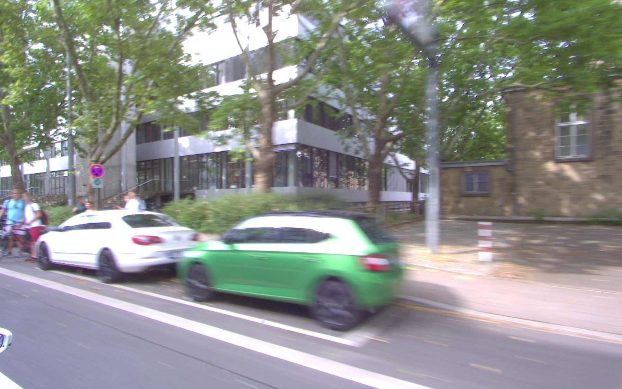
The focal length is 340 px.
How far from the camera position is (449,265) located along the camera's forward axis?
7515 millimetres

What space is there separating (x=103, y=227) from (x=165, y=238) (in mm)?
1470

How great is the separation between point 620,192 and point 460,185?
757 cm

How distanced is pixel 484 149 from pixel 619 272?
28084 mm

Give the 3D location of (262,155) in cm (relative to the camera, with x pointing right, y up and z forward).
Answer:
(-156, 121, 1089)

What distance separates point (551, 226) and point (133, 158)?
1285 inches

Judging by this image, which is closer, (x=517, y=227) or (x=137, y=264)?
(x=137, y=264)

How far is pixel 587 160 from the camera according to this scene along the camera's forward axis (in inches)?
703

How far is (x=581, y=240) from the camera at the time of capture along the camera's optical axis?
36.5 feet

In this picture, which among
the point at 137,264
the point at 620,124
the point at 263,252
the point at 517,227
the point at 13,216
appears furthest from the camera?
the point at 620,124

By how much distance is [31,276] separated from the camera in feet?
23.9

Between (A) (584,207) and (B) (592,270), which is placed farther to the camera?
(A) (584,207)

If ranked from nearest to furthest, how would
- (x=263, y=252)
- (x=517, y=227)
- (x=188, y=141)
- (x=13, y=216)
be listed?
(x=263, y=252) < (x=13, y=216) < (x=517, y=227) < (x=188, y=141)

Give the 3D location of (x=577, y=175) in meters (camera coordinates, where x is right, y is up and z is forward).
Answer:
(14.29, 1.00, 18.16)

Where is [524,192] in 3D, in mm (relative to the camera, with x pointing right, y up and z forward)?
(12243, 120, 19440)

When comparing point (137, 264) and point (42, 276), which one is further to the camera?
point (42, 276)

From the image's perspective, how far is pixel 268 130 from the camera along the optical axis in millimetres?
10783

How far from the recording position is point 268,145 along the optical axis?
35.5 feet

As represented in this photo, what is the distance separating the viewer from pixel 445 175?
71.4 feet

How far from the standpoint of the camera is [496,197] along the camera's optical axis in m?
20.2

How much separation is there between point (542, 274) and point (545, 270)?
1.12 feet

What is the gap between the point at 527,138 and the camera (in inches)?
766

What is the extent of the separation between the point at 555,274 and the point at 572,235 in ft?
25.4
